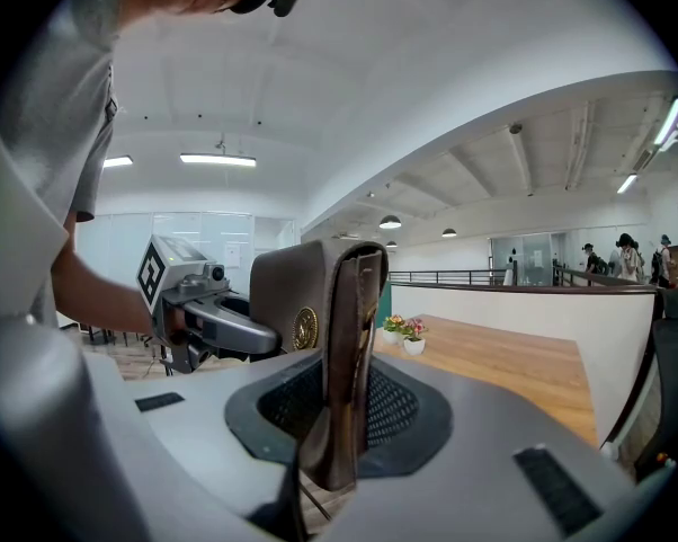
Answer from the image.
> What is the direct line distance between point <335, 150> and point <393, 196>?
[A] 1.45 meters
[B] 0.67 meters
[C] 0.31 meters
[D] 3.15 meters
D
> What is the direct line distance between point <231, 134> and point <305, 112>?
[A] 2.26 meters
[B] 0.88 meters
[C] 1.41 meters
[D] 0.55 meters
C
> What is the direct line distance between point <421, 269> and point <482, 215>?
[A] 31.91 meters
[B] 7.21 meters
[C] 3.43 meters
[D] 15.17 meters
C
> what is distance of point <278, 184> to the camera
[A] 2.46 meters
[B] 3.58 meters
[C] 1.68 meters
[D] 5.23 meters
B
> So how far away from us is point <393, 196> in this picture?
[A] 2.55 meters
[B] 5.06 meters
B
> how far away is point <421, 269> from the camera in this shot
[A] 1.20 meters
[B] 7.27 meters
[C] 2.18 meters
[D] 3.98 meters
B
